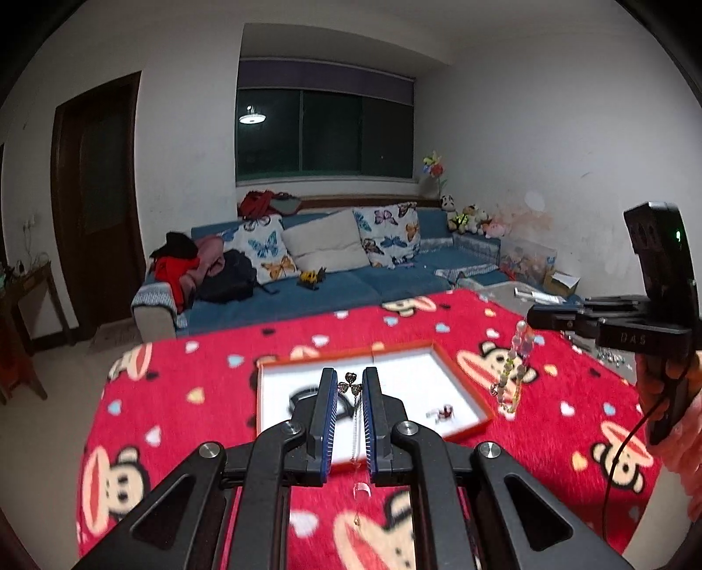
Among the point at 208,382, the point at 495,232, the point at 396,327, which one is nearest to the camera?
the point at 208,382

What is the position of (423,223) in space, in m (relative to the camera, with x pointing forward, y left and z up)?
(2.296, -0.645, 0.735)

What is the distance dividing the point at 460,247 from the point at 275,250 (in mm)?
1619

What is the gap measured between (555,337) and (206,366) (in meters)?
0.744

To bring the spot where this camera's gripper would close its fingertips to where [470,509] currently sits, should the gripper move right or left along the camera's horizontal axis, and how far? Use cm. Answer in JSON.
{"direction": "right", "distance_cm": 3.2}

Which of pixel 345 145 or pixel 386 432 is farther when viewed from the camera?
pixel 345 145

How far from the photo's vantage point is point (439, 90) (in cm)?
218.2

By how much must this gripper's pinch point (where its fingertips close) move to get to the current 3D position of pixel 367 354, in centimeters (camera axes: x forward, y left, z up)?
(31.2, -2.6, -4.7)

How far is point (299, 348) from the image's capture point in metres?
0.491

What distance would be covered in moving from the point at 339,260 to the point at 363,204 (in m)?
0.866

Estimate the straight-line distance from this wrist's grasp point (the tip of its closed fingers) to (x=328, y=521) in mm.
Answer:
206

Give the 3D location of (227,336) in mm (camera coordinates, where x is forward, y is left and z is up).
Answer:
(516, 257, -65)

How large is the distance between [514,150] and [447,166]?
0.837 metres

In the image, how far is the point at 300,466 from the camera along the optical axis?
0.062 m

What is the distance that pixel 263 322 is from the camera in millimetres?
1214

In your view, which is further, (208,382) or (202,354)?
(202,354)

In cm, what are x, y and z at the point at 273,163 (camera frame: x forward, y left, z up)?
(235.3, 78.0, 141.2)

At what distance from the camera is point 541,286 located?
164.9cm

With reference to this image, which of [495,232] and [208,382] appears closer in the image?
[208,382]

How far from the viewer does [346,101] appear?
2.320m

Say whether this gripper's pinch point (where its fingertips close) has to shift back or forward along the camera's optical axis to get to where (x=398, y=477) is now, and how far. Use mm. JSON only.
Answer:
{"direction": "back", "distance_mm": 69}

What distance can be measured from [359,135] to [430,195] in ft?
3.436

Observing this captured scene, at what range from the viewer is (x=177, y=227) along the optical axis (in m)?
1.626

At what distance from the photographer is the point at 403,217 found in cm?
211.7

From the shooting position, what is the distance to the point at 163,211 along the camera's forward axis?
5.011ft

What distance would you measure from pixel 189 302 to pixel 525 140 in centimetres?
271.1

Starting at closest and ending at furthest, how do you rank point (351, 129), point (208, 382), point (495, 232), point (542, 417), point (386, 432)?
point (386, 432) → point (542, 417) → point (208, 382) → point (495, 232) → point (351, 129)
